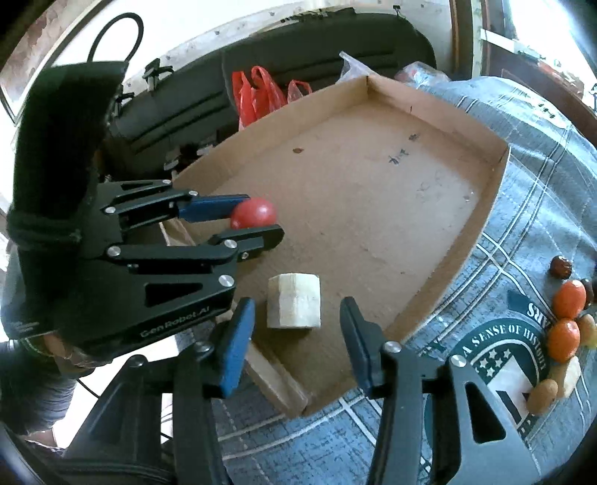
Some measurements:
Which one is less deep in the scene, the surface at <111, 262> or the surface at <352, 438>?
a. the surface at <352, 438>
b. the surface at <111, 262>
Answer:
b
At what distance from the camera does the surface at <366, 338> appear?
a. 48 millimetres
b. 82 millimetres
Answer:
b
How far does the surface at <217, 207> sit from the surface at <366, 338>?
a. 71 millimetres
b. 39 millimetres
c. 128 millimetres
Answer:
c
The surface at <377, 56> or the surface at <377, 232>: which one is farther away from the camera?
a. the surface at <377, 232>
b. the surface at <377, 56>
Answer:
b
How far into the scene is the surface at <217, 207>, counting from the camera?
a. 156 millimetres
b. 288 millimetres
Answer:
a
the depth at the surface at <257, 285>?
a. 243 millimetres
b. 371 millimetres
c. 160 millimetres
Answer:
c
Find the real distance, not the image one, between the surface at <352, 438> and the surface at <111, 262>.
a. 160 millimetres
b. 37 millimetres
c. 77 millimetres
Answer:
a
